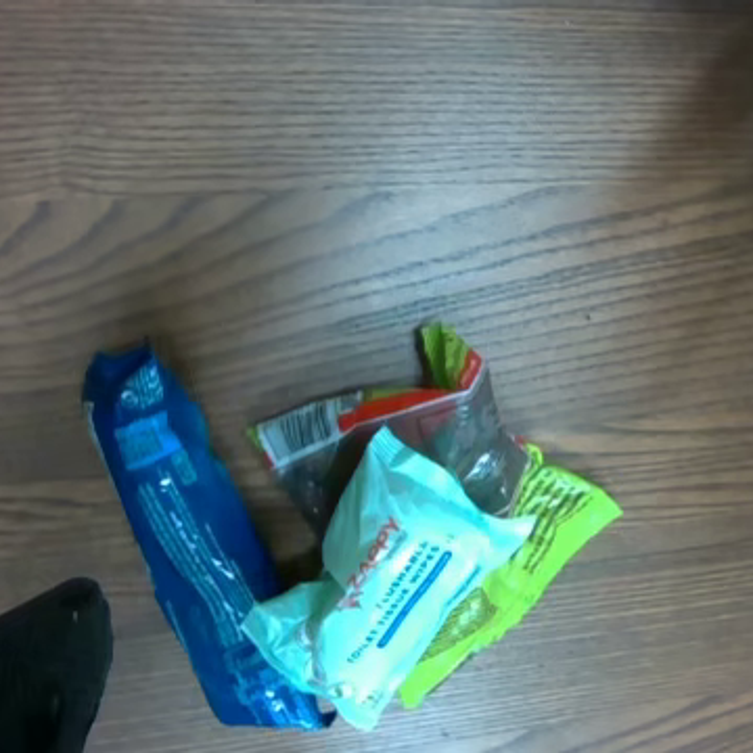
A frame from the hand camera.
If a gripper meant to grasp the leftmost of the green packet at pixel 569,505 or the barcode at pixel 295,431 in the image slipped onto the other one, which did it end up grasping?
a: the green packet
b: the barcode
a: the green packet
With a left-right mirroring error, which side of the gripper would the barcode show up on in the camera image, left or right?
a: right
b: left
a: right
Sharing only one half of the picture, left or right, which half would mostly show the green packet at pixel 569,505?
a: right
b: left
a: right
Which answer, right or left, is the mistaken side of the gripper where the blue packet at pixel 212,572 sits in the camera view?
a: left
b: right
b: right
